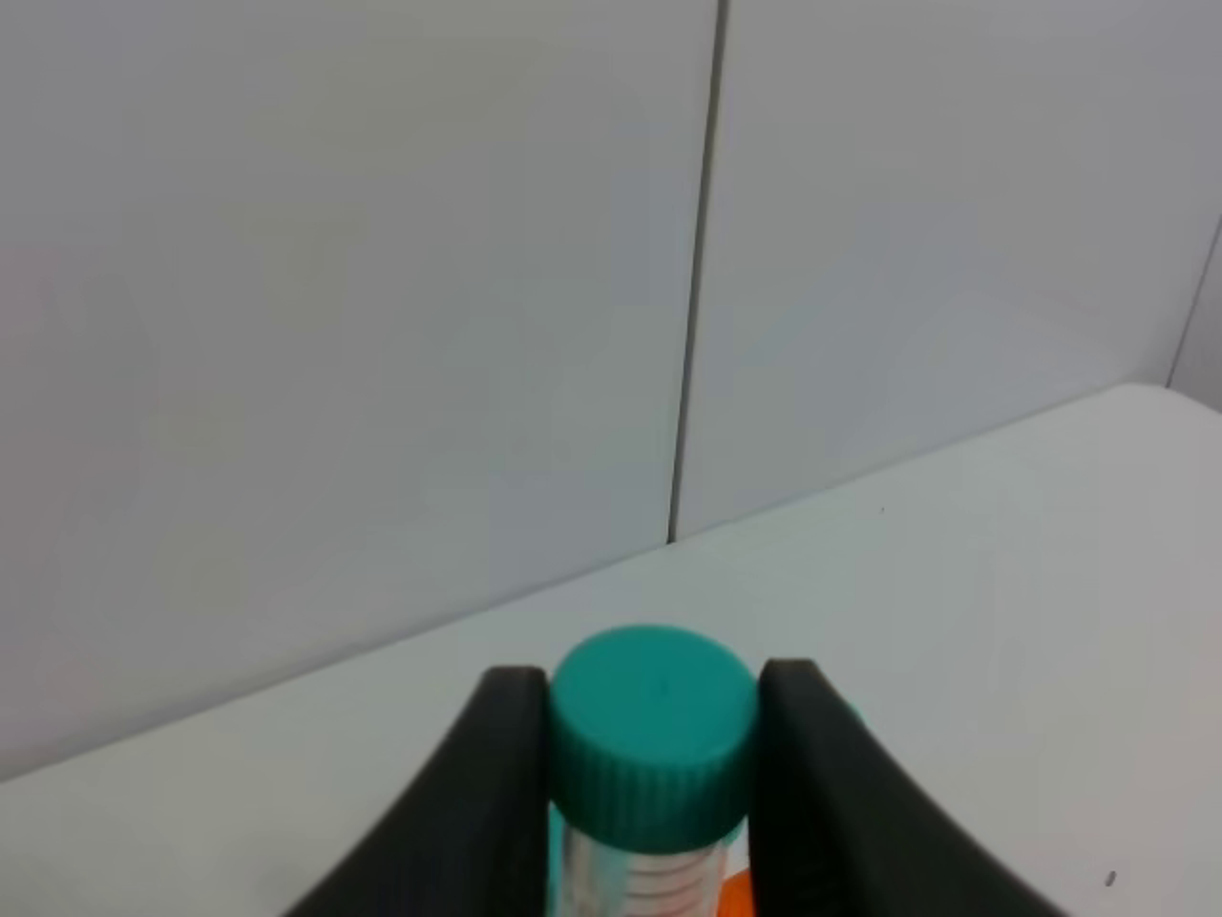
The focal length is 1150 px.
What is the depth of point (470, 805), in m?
0.092
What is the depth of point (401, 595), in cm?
47.1
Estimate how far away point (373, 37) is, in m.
0.349
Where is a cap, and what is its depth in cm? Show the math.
Position in the image: (650, 736)
Endpoints: (653, 627), (653, 853)
Span in pixels = 853 - 627 = 226 px
Physical span: about 2.3 cm
Distance = focal length * physical span / span in pixels = 1150 * 2.3 / 226 = 11.7 cm
